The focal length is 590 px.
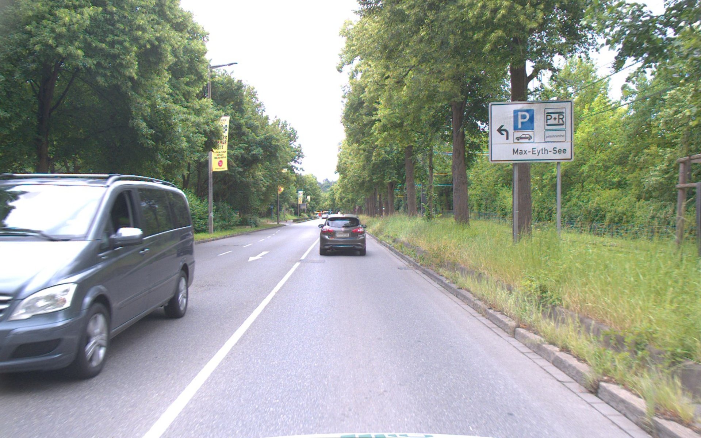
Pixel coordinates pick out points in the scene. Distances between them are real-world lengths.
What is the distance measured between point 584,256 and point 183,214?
19.2 ft

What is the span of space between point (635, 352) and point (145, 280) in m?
5.25

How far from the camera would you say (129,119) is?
23.0 m

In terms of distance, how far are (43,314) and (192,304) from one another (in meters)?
3.80

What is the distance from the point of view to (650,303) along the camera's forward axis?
569 cm

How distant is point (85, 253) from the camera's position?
19.8ft

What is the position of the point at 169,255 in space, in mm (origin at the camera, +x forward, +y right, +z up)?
(7946, -2512, -516)

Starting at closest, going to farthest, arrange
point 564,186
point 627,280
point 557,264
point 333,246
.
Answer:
point 627,280
point 557,264
point 333,246
point 564,186

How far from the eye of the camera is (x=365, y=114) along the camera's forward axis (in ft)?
128

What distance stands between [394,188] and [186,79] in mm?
29755

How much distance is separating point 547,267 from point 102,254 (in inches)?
237

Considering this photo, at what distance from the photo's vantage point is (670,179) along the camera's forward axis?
34179mm

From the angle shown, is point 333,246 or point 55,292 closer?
point 55,292

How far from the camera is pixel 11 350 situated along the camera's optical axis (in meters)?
5.64

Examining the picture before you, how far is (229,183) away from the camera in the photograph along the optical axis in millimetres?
58467

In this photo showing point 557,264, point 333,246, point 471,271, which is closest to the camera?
point 557,264

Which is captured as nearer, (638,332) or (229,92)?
(638,332)

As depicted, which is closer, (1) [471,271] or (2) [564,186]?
(1) [471,271]

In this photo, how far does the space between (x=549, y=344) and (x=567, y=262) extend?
1.76 metres

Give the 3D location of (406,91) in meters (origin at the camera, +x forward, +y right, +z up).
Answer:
(28.54, 2.44, 5.72)

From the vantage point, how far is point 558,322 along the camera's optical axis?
6.69m

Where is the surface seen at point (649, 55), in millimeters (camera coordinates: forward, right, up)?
(7599, 3783, 1966)

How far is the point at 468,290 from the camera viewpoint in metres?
10.9
